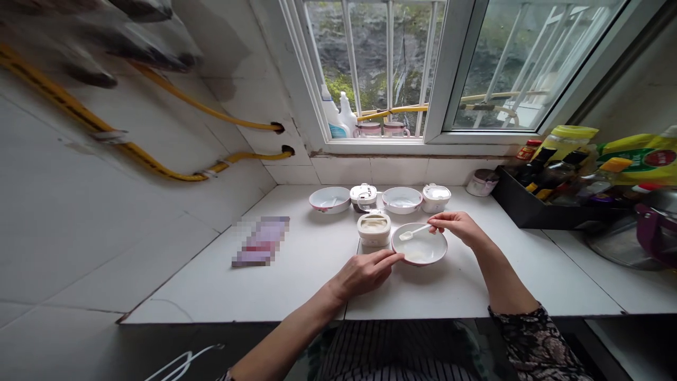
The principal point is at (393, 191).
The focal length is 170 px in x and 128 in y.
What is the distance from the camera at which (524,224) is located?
45.7cm

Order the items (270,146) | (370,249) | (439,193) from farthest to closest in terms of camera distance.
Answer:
(270,146) → (439,193) → (370,249)

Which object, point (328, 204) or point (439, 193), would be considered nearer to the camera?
point (439, 193)

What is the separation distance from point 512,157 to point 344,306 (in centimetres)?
68.2

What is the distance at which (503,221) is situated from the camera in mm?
495

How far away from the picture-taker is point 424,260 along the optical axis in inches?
14.34

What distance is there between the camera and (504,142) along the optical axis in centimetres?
55.7

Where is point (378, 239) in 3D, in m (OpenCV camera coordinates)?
(-0.034, 0.145, 0.376)

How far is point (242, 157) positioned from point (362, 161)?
13.47 inches

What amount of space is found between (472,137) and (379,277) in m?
0.591

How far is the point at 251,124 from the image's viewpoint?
44.3 centimetres

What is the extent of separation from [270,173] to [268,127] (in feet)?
0.726

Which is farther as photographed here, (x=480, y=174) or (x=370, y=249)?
(x=480, y=174)

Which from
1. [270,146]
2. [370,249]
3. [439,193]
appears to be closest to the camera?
[370,249]

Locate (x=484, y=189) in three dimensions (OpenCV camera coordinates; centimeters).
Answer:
(29.4, -1.0, 54.2)

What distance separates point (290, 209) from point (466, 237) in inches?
20.67

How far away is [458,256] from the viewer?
390 mm

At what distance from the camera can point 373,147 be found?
0.551 meters

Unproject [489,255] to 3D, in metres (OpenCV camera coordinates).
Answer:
(0.164, 0.146, 0.285)

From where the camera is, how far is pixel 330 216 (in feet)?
1.671

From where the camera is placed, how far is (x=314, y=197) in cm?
50.8

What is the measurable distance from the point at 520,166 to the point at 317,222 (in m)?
0.662

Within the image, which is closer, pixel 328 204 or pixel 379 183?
pixel 328 204
